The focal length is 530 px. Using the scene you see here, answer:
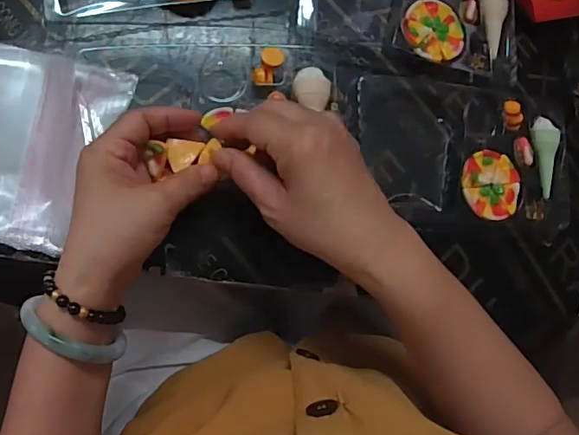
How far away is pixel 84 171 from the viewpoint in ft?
0.97

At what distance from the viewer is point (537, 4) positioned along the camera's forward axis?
17.11 inches

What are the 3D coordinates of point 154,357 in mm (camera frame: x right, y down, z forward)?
(-125, 130, 473)

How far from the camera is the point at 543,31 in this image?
17.88 inches

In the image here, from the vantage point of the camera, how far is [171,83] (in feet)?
1.30

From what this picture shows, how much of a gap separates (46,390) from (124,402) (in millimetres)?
175

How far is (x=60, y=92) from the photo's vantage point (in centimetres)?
36.6

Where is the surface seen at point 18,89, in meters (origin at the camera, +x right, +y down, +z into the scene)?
(-0.213, -0.108, 0.379)

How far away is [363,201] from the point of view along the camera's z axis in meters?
0.30

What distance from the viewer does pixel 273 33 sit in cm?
41.5

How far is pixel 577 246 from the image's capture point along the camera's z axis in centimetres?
44.1

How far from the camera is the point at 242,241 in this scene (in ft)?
1.29

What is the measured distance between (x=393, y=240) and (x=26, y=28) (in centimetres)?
33.0

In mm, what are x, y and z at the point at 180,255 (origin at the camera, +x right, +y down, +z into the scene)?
(-81, 28, 391)
